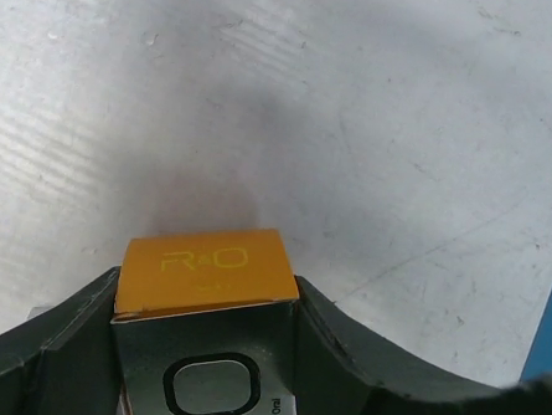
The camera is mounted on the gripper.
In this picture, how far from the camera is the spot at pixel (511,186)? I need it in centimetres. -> 17.8
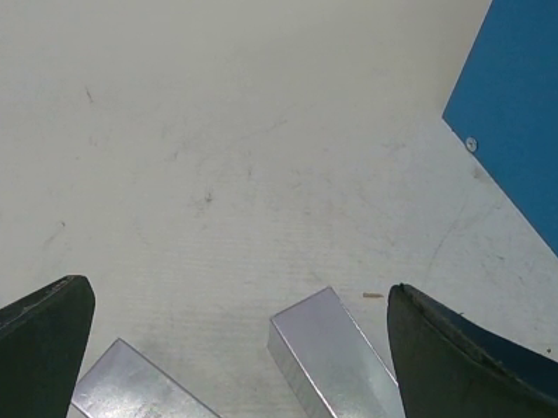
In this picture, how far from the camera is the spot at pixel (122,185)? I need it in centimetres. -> 37.0
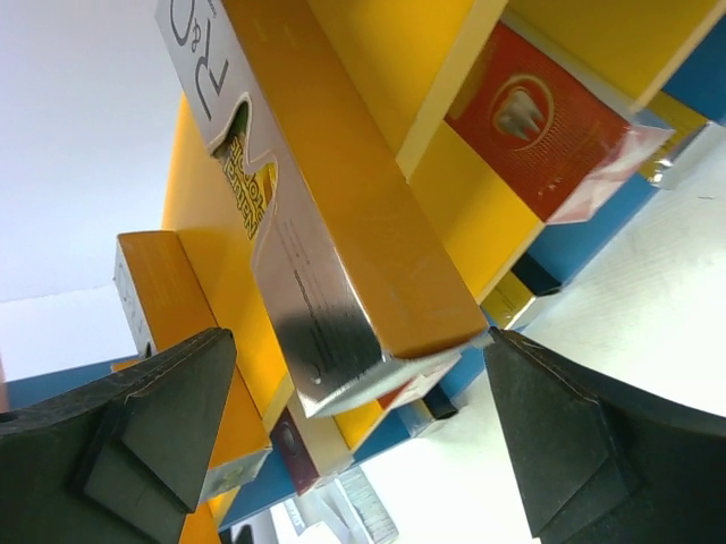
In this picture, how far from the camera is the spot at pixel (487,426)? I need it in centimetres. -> 47.4
